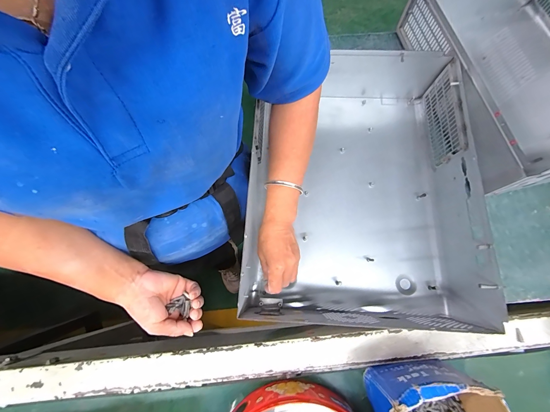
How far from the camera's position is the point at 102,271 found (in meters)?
0.297

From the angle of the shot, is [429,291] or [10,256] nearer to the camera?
[10,256]

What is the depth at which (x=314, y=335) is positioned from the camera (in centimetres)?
39.4

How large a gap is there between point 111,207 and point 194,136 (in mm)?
96

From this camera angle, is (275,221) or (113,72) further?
(275,221)

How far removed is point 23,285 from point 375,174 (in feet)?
5.834

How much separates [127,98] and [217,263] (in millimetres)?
777

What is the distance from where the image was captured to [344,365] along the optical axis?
38.1 cm

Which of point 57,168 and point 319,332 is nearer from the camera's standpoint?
point 57,168

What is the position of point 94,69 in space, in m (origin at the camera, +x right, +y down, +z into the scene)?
(-0.107, -0.080, 0.142)

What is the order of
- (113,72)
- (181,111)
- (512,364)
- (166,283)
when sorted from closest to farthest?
(113,72) → (181,111) → (166,283) → (512,364)

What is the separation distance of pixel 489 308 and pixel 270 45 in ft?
1.329

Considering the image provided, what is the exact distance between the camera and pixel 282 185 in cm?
34.9

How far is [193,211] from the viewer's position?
1.073ft

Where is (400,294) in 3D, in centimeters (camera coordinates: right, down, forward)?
(21.1, 14.9, 40.5)

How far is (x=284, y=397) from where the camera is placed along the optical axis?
0.344m

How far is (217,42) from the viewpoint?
16.6 cm

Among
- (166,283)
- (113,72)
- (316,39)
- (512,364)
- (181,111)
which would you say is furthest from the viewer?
(512,364)

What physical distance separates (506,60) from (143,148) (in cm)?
73.2

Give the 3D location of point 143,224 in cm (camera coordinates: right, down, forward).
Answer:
(-15.7, 2.3, 28.9)

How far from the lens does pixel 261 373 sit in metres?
0.378

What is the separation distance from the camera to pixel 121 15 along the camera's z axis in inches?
5.27

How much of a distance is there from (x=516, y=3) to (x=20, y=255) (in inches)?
40.23
